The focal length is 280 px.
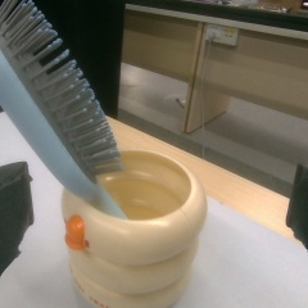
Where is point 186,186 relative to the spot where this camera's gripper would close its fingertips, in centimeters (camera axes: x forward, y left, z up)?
(9.6, -2.4, -1.6)

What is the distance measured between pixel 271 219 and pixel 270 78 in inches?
50.91

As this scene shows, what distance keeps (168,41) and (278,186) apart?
41.23 inches

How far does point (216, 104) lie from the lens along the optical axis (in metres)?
2.053

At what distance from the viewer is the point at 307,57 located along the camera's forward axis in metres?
1.329

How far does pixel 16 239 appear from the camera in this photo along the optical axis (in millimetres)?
77

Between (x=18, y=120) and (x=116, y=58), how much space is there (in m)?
1.322

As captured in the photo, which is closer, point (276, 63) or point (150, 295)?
point (150, 295)

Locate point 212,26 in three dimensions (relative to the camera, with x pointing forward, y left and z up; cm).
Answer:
(149.6, -30.5, 67.5)

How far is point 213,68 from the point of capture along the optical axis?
5.342ft

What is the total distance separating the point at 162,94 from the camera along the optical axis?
8.185 ft

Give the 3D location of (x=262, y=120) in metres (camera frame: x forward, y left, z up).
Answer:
(2.202, -0.825, 0.261)

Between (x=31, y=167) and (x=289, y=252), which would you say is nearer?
(x=289, y=252)

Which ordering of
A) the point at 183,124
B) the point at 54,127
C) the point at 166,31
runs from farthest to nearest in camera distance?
1. the point at 183,124
2. the point at 166,31
3. the point at 54,127

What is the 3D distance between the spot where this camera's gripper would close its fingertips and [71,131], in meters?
0.065

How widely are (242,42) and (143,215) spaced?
146.4 cm

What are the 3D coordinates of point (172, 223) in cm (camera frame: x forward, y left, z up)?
(17.0, -1.1, -4.2)

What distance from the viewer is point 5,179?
0.073 meters

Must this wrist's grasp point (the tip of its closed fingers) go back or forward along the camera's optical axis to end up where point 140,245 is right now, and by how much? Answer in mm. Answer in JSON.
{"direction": "forward", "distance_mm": 50}

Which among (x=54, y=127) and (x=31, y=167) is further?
(x=31, y=167)

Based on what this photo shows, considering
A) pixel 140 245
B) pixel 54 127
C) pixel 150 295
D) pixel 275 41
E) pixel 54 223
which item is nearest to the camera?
pixel 54 127

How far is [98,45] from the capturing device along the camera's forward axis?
125.7cm

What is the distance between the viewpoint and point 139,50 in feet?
6.080

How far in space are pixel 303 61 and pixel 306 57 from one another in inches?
0.73

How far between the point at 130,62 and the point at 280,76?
97.4 cm

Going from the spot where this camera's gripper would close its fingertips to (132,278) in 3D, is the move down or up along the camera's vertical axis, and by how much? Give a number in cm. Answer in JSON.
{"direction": "down", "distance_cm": 7.1}

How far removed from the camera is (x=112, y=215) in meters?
0.181
